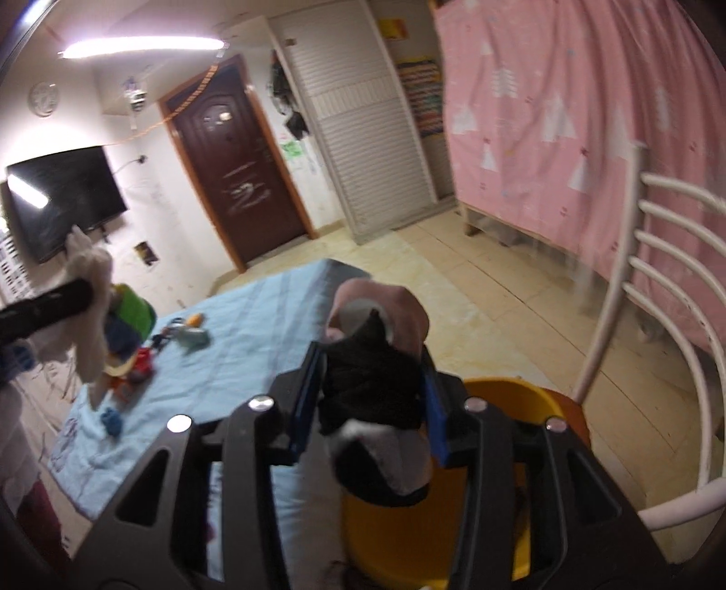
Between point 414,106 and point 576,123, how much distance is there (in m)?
1.472

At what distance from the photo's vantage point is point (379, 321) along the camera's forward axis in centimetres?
10.7

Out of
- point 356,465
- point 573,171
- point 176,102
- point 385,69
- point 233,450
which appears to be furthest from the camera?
point 176,102

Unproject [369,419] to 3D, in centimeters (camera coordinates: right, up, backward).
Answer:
(0.1, -4.4, -8.5)

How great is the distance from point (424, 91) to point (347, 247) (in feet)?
4.804

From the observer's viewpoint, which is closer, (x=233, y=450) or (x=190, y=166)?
(x=233, y=450)

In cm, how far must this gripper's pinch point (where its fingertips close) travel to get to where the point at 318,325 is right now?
14.6

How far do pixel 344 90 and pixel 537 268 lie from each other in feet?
5.675

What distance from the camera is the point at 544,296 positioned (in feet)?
3.718

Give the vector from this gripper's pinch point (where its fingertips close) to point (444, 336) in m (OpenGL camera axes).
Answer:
(0.336, -0.186, -1.060)

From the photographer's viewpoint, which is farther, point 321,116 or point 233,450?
point 321,116

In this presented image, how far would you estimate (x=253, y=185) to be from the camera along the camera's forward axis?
2420 mm

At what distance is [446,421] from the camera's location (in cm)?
7.2

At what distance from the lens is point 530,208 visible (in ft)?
3.614

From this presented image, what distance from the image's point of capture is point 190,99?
5.928 ft

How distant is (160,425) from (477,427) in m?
0.294

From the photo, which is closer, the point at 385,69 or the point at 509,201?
the point at 509,201

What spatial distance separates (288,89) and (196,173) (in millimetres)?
1261

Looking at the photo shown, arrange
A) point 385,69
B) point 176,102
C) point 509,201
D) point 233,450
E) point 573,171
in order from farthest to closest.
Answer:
point 176,102, point 385,69, point 509,201, point 573,171, point 233,450

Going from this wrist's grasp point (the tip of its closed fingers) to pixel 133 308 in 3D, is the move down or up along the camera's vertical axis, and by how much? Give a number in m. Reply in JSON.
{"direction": "up", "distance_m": 0.022}

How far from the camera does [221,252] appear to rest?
8.340 ft

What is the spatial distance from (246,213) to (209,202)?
405 millimetres

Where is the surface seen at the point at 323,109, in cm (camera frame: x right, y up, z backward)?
(-31.4, 125.4, -168.7)

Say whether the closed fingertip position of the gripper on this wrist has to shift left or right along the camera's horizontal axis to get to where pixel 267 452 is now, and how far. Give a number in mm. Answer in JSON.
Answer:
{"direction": "left", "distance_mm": 29}

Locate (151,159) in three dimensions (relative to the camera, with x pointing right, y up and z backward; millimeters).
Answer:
(-2072, 1216, -1869)

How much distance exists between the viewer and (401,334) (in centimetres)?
10.7

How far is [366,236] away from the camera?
7.341 ft
